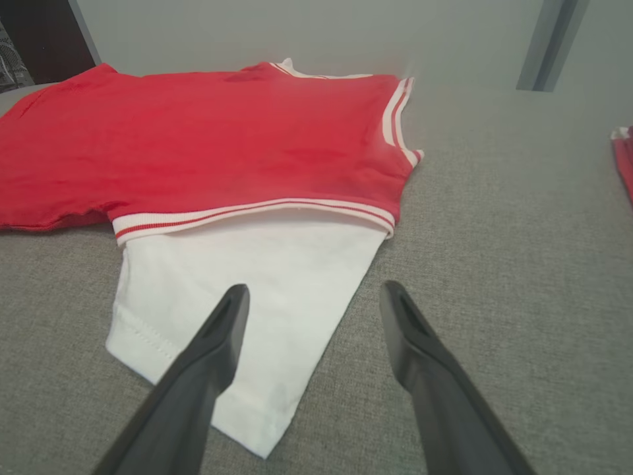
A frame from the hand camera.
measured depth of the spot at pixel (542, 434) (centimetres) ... 12
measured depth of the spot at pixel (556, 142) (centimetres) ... 26
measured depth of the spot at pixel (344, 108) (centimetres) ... 30
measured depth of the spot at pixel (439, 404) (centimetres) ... 7
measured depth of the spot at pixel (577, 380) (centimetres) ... 13
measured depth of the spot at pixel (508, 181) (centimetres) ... 22
